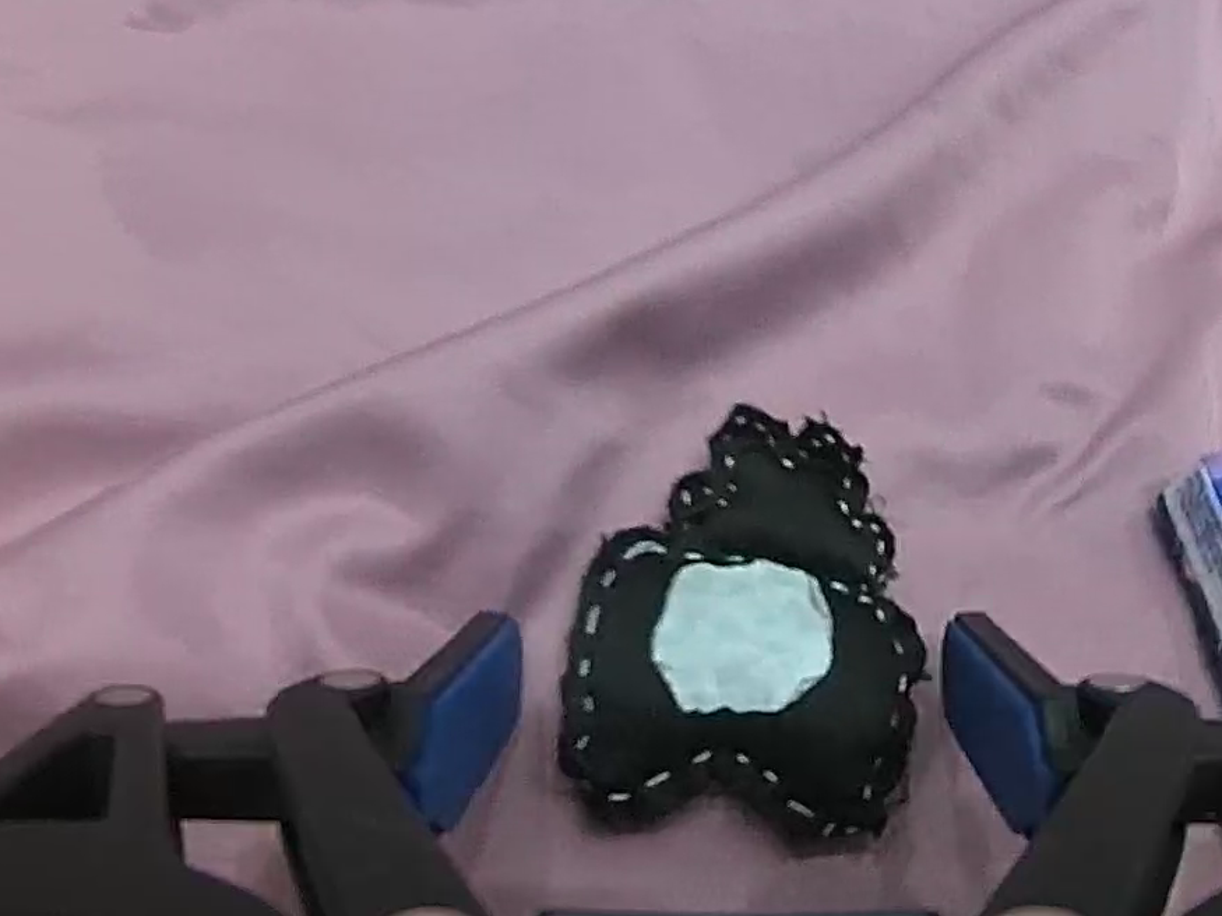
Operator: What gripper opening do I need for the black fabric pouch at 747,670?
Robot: 5.2 centimetres.
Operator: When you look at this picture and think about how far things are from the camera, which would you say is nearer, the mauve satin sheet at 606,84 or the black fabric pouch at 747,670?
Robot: The black fabric pouch.
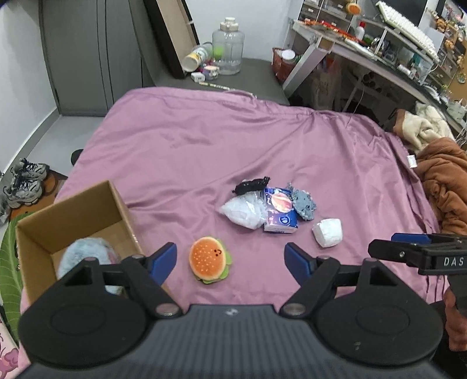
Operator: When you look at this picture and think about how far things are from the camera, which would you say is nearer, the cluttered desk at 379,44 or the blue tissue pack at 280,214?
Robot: The blue tissue pack.
